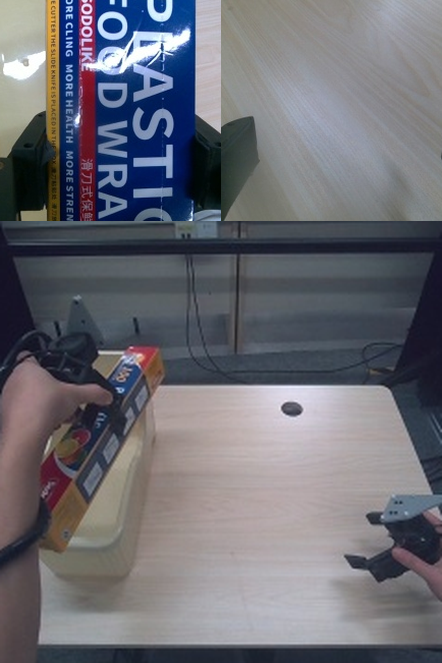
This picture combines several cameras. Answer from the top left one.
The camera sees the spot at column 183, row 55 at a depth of 8.4 cm.
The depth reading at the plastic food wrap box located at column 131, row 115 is 8.1 cm.
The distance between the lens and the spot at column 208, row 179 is 7.8 cm.
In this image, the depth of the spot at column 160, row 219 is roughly 8.3 cm.
